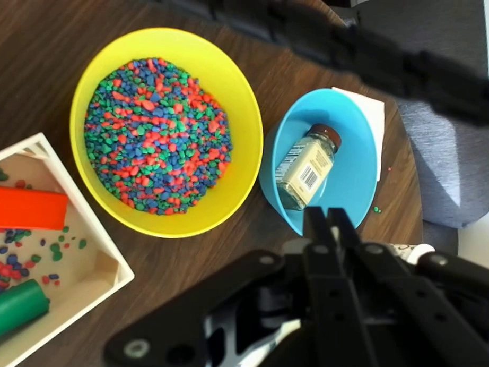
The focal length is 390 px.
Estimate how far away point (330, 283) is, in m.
0.10
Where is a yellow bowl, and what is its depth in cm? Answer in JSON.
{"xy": [245, 127], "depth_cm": 38.8}
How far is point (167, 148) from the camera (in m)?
0.34
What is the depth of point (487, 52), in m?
1.47
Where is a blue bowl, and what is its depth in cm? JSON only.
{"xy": [356, 175], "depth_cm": 50.4}
